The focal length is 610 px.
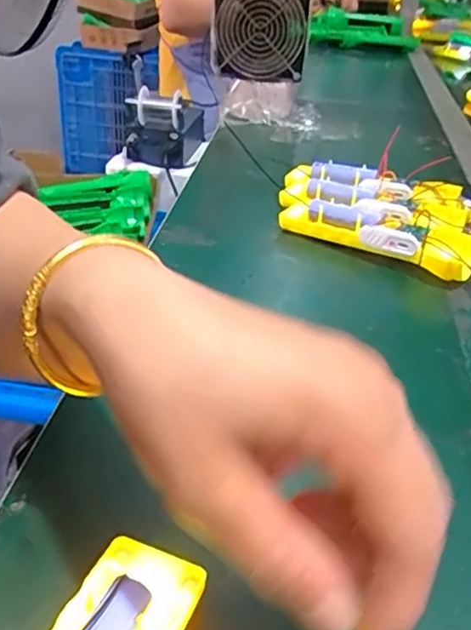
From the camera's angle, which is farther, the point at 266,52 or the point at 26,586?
the point at 266,52

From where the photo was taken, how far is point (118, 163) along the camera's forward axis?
3.785 ft

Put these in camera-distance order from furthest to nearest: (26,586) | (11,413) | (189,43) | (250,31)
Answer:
1. (189,43)
2. (250,31)
3. (11,413)
4. (26,586)

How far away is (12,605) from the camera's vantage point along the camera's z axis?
0.248 meters

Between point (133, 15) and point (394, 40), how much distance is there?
97.6 centimetres

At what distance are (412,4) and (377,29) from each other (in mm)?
302

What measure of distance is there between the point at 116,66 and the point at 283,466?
1994mm

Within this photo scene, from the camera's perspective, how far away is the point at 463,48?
1206 mm

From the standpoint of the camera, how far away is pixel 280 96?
799 millimetres

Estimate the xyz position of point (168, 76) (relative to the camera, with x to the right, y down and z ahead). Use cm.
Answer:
(-17.1, -61.0, 155.2)

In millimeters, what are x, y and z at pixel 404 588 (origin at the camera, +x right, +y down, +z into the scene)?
(45, 73, 161)

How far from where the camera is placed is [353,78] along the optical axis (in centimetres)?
108.8

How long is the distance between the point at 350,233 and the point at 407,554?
1.196ft

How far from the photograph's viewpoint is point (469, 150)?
0.761m

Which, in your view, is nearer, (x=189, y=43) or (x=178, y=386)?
(x=178, y=386)

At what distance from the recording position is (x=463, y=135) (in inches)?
31.97

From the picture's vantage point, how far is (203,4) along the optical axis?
1315 mm

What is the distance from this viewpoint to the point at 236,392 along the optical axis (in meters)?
0.162

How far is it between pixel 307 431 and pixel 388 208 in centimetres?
39.6

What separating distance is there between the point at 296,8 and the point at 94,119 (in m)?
1.444

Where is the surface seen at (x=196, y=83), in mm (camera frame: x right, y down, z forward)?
(-92, -548, 1443)

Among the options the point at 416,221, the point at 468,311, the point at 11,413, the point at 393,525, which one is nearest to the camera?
the point at 393,525

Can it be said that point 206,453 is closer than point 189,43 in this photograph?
Yes
